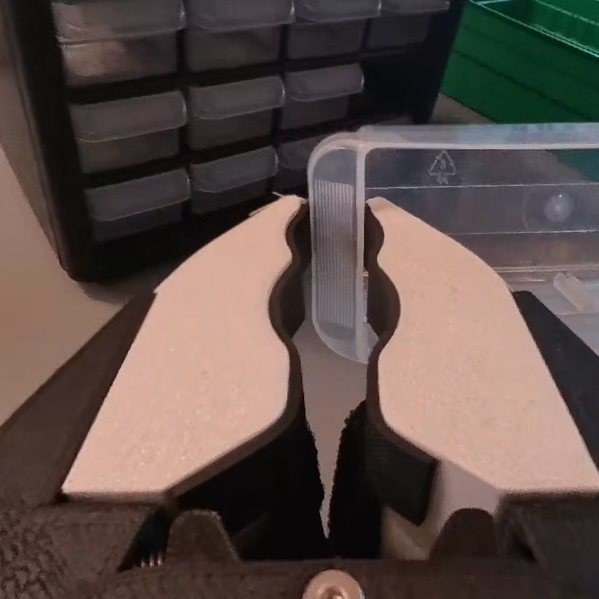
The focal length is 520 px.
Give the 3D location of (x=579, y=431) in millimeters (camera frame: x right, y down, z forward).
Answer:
(38, 17, 69)

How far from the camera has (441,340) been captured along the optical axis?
0.08m

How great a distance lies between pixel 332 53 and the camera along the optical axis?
300mm

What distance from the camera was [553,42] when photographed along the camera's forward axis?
427mm

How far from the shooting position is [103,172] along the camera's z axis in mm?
269

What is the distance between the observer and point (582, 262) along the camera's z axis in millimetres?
141

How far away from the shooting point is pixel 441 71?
1.130 feet

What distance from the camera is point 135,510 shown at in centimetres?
6.6

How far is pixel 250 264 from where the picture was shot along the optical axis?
10.3 cm

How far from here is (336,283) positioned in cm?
13.1
